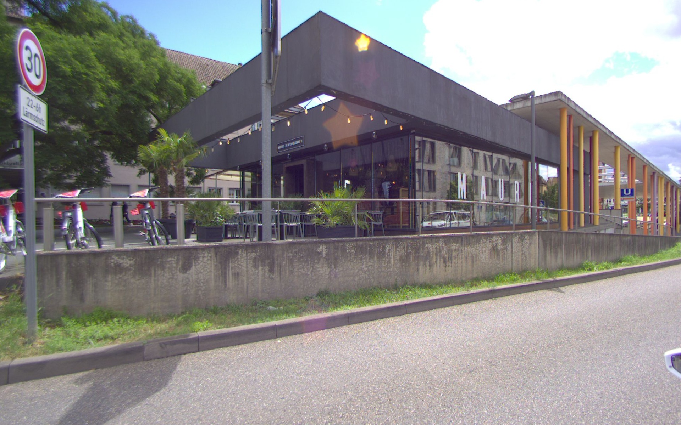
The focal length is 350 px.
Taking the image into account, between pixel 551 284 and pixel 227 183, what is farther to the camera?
pixel 227 183

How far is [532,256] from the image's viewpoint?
27.6 ft

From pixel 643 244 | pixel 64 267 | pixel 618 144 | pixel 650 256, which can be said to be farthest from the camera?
pixel 618 144

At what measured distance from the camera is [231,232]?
10403 millimetres

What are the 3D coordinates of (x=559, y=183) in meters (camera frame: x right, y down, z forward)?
(10.24, -1.43, 16.54)

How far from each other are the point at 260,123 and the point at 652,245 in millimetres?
16110

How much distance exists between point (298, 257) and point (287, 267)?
239mm

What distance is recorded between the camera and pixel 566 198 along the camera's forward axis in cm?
1760

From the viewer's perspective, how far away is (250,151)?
636 inches

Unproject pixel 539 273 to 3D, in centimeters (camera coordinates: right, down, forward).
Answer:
(425, 122, 757)

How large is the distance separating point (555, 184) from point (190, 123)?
1800 centimetres

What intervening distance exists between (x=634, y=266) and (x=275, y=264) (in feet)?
32.1

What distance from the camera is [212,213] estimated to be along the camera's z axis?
29.0 ft

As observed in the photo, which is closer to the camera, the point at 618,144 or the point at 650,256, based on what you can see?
the point at 650,256

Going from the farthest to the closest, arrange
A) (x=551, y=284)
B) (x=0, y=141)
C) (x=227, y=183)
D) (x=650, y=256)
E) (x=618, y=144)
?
(x=227, y=183) > (x=618, y=144) > (x=0, y=141) > (x=650, y=256) > (x=551, y=284)

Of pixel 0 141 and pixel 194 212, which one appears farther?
pixel 0 141

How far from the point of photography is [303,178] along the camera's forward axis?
1342 centimetres

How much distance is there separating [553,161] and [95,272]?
20.0m

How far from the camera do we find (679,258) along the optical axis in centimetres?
1178

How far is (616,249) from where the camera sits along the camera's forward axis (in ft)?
36.3

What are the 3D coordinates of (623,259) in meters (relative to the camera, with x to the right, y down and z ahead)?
(8.26, 1.25, 10.27)

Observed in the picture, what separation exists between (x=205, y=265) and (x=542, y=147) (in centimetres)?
1685

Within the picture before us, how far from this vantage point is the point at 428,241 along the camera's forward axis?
691 centimetres
